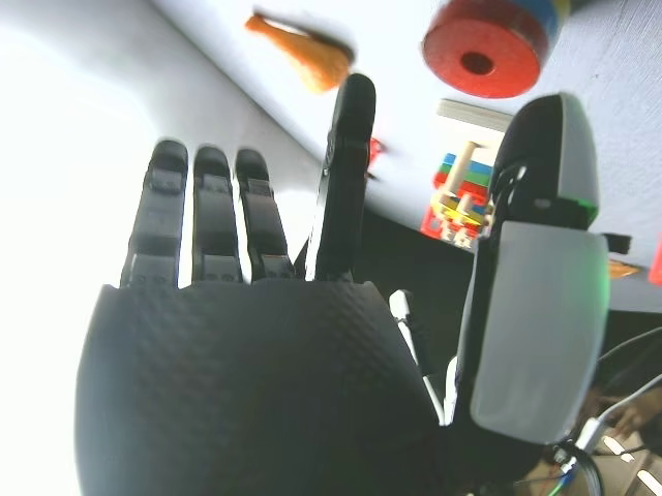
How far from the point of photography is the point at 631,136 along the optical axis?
0.164 meters

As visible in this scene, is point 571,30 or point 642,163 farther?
point 642,163

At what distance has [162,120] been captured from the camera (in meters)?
0.344

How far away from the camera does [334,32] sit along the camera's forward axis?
0.196 metres

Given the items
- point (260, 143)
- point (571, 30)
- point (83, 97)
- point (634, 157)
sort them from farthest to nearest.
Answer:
point (260, 143)
point (83, 97)
point (634, 157)
point (571, 30)

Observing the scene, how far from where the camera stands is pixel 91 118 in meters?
0.293

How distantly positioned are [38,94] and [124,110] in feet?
0.221

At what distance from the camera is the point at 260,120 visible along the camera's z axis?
1.433ft

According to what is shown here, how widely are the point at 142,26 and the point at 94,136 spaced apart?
11.0cm

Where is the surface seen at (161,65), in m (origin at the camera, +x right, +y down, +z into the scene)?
(-0.171, -0.190, 0.315)

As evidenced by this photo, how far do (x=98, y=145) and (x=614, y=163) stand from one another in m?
0.419

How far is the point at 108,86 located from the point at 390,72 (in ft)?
0.855

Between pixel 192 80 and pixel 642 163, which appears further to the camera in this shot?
pixel 192 80

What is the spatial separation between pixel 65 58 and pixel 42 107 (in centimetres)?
4.6

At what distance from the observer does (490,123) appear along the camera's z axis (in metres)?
0.193

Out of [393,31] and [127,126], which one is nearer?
[393,31]

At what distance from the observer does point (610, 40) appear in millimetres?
120

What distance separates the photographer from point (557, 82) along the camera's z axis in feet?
0.501

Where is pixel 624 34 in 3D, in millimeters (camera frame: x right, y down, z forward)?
(108, -83, 115)

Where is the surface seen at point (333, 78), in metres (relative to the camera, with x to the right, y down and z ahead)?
(0.000, -0.119, 0.215)

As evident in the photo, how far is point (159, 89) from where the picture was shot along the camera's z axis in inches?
12.83

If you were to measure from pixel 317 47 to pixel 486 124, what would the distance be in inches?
4.62

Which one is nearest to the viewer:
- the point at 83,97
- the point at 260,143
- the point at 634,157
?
the point at 634,157
